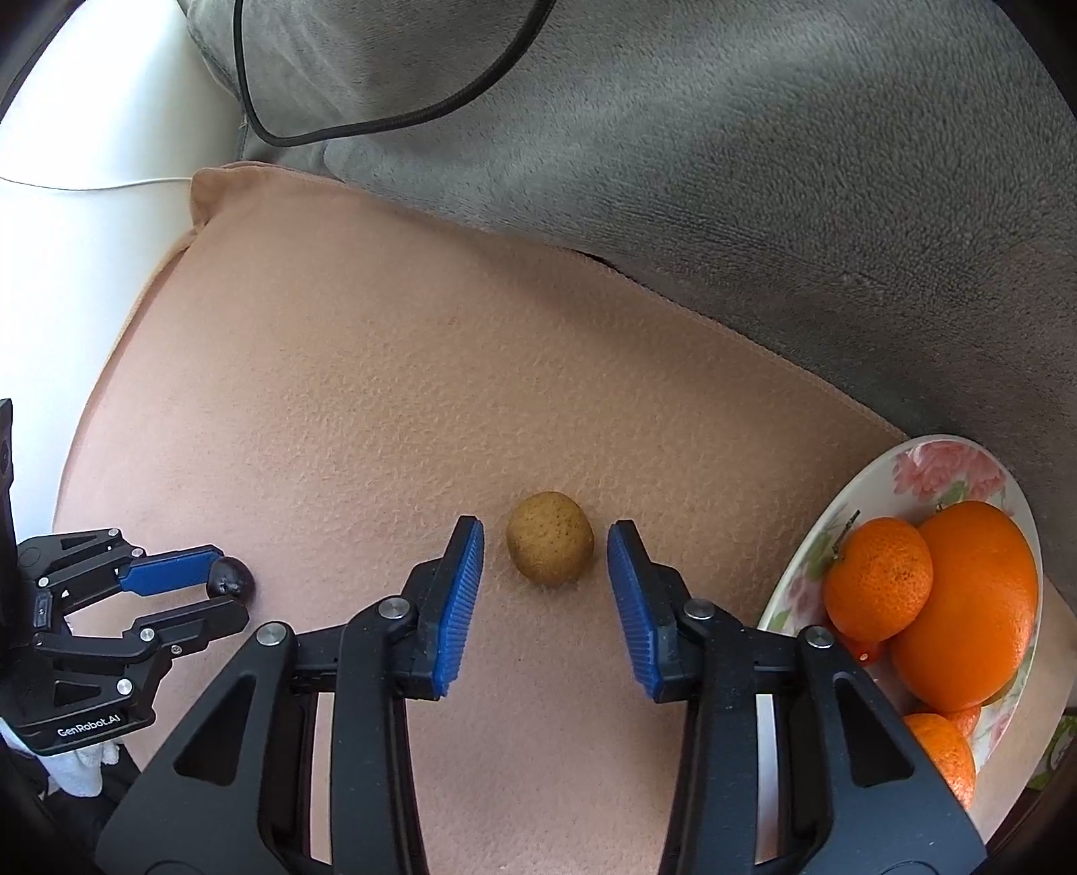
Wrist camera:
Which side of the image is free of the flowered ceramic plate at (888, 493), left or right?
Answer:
left
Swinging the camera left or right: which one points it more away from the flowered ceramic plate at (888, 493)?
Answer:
left
